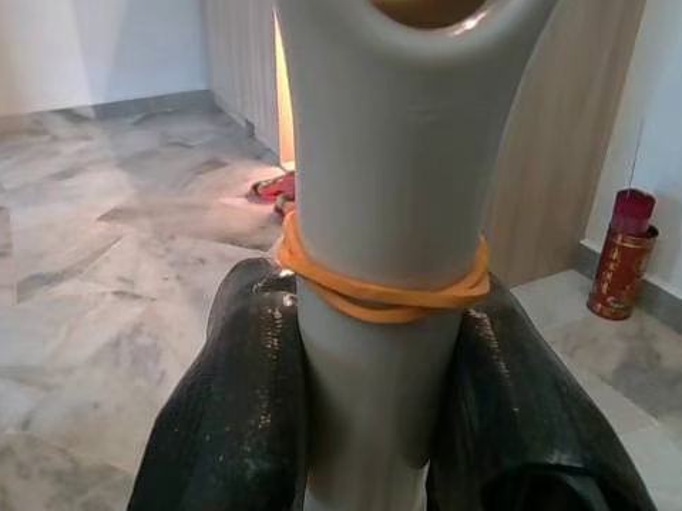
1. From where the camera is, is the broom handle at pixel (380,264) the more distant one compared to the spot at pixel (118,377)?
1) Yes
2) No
2
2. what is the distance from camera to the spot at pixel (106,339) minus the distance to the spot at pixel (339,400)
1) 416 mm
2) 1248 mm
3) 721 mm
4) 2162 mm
2
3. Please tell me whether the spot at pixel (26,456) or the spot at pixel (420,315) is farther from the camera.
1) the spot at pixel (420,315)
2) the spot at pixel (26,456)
2
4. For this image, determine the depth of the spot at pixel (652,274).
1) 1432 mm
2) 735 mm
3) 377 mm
1
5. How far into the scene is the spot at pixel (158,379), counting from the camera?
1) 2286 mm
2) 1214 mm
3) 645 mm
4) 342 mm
2
